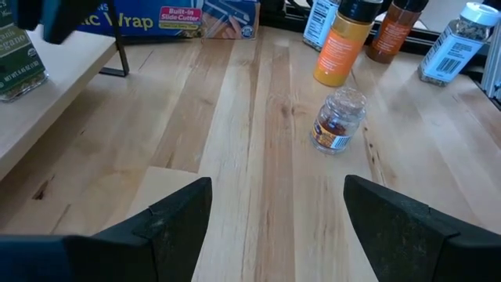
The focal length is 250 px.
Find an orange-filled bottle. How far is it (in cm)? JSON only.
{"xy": [334, 50], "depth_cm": 31.9}
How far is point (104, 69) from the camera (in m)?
0.302
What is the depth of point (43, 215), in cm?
18.4
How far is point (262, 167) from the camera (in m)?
0.242
